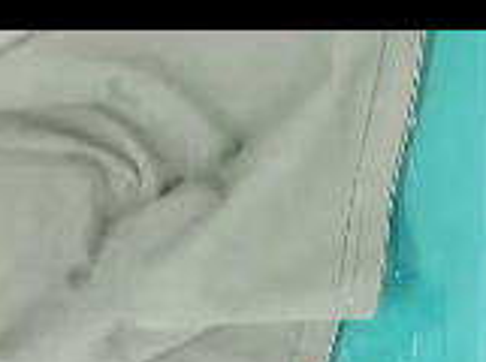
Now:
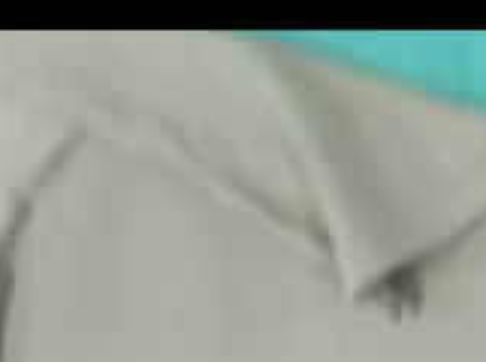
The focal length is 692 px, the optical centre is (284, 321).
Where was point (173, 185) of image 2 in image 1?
out of view
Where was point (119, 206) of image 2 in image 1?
out of view
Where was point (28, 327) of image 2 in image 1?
out of view
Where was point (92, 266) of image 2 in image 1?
out of view
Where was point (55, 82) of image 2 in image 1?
out of view
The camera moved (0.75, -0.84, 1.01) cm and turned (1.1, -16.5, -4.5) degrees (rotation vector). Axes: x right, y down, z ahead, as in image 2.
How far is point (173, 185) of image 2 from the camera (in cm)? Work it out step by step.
Same point in image 1: out of view, so can't triangulate
Depth ~ 42.9 cm
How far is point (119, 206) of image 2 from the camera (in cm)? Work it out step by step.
Same point in image 1: out of view, so can't triangulate
Depth ~ 44.4 cm
